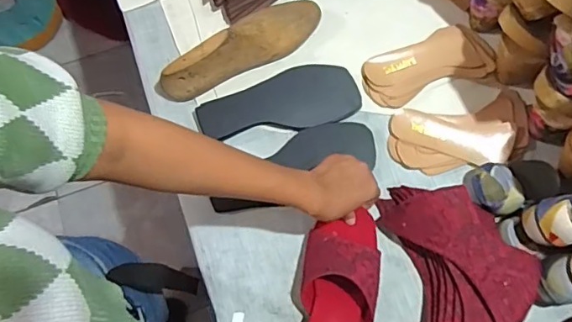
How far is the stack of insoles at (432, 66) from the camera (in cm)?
70.9
